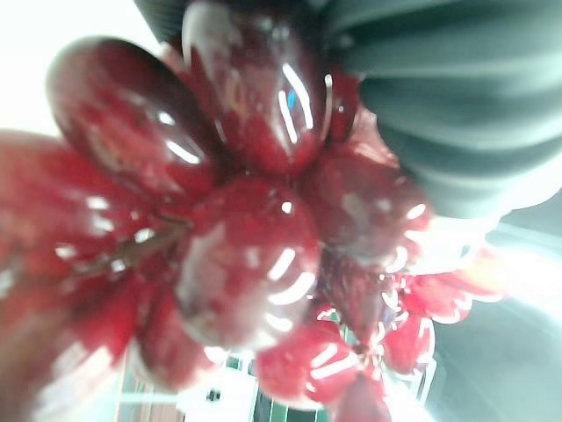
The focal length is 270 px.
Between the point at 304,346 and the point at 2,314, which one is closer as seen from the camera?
the point at 2,314

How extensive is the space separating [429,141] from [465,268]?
0.193ft

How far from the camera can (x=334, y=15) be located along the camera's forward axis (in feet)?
0.170

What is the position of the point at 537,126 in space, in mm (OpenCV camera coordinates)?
(44, -18, 48)

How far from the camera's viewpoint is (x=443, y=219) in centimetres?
6.6

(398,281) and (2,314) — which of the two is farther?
(398,281)

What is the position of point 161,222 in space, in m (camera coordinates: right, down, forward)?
(-0.029, -0.001, 0.064)

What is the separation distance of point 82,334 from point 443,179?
0.081m

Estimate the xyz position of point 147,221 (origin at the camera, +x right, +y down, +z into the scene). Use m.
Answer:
(-0.032, -0.001, 0.063)

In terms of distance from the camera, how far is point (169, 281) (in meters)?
0.064

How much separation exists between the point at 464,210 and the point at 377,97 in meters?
0.033

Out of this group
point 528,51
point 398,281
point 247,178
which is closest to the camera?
point 528,51

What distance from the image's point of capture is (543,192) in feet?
0.216

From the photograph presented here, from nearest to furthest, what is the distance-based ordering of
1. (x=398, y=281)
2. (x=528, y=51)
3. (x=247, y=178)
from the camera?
(x=528, y=51), (x=247, y=178), (x=398, y=281)

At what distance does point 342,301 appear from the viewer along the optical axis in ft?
0.266

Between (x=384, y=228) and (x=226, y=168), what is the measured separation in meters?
0.038

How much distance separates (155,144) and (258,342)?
0.149 ft

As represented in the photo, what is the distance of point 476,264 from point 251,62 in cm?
9.6

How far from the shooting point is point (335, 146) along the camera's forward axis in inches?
2.73

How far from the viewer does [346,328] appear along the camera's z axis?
0.084 meters

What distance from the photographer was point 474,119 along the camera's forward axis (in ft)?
0.162

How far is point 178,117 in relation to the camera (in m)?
0.054
